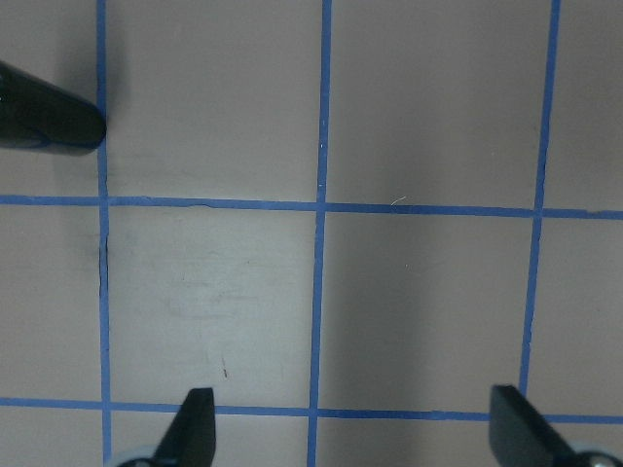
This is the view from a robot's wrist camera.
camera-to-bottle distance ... 38.5 cm
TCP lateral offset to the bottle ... 24.5 cm left
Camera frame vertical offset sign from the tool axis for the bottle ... Up
